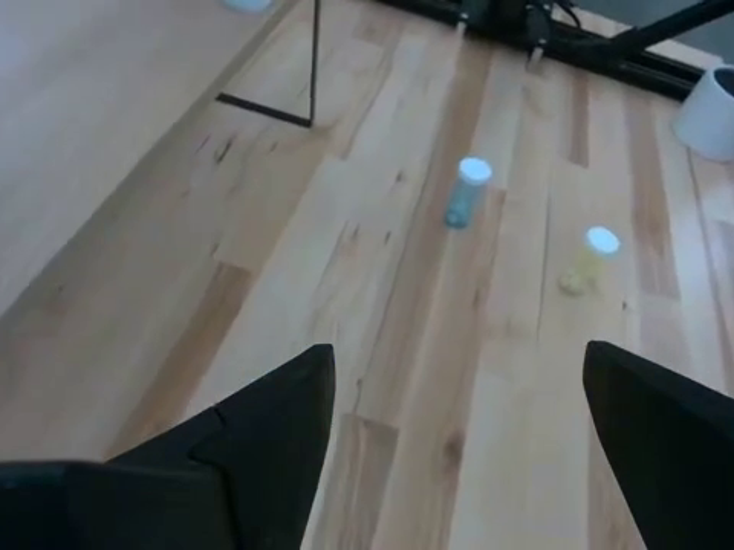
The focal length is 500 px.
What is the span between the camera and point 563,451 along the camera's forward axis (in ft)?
1.084

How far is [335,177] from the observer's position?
45.9 cm

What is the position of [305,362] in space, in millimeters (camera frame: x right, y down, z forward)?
(-11, 17, 95)

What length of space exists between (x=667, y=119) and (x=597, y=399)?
2.175 ft

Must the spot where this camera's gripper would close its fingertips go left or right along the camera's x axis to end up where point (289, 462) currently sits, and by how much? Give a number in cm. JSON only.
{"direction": "left", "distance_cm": 3.3}

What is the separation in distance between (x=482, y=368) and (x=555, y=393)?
58mm

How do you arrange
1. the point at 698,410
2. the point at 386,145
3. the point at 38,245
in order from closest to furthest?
1. the point at 698,410
2. the point at 38,245
3. the point at 386,145

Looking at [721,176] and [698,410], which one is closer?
[698,410]

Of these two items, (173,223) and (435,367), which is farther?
(173,223)

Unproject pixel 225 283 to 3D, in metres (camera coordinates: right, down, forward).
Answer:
(-0.103, 0.006, 0.376)

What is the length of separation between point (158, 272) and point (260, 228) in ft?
0.274

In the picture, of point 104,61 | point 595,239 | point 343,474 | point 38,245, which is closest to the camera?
point 38,245

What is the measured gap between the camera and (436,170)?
0.485m

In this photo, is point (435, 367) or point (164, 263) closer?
point (435, 367)

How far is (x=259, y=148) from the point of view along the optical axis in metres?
0.468

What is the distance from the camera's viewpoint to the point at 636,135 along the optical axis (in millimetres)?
580

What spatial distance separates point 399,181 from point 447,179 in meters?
0.049

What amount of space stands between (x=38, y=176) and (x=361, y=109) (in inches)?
14.17

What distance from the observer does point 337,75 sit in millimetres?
556

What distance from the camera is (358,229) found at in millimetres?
425

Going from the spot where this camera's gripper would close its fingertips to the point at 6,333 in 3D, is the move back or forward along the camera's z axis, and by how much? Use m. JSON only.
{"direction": "forward", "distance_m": 0.076}

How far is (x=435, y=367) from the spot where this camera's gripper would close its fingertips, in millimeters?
255

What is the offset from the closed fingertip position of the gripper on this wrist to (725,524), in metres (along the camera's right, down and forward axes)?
(0.027, 0.013, -0.047)

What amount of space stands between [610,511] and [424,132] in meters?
0.385

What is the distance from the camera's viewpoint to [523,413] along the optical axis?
0.343m

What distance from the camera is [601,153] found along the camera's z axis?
545 mm

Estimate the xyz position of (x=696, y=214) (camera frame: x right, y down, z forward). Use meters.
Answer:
(0.359, -0.066, 0.506)
